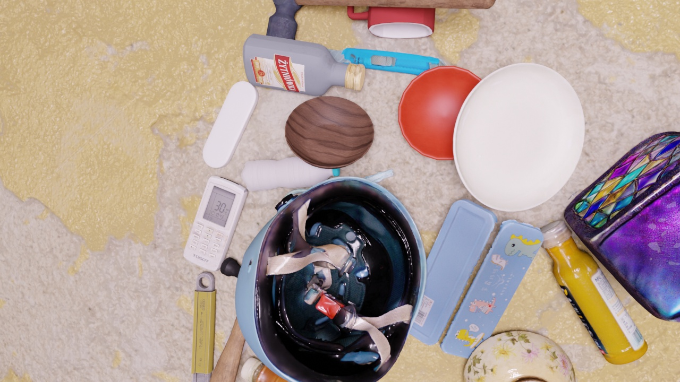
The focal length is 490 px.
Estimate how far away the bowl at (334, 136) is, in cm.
66.4
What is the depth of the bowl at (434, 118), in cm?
64.7
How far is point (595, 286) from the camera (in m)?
0.592
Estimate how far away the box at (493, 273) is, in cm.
63.7
